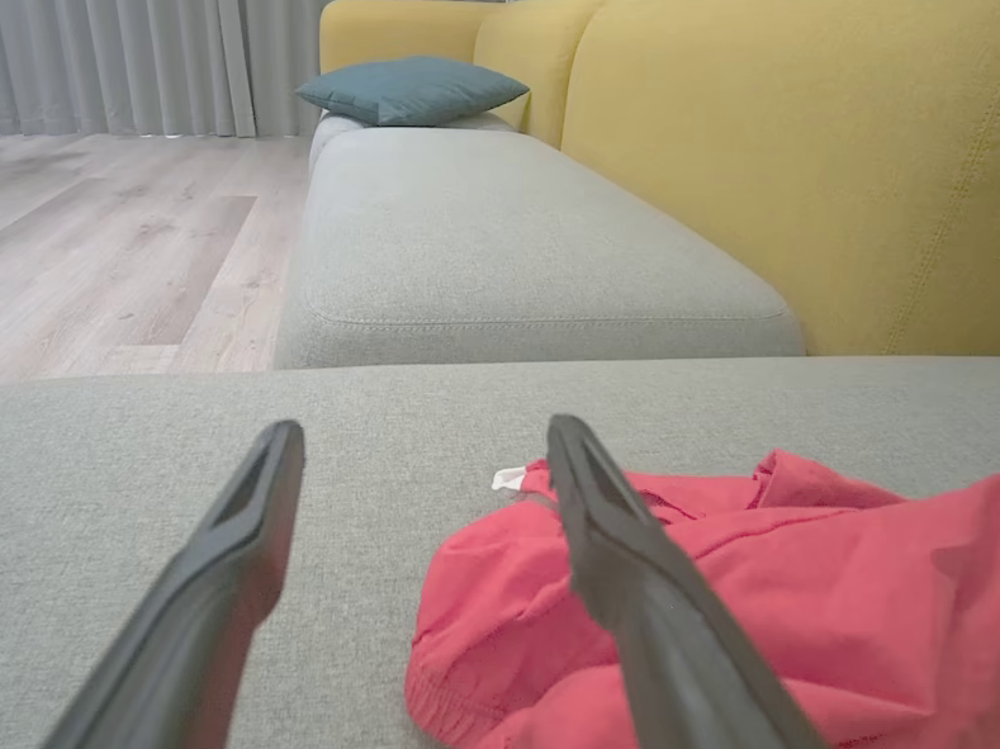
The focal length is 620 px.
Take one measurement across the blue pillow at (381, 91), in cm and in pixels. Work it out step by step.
Actual size ≈ 66.0 cm
Edges: (295, 91), (527, 91)
Apparent size = 527 - 295 = 232 px
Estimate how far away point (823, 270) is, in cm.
68.0
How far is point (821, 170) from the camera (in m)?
0.68
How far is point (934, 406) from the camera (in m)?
0.39
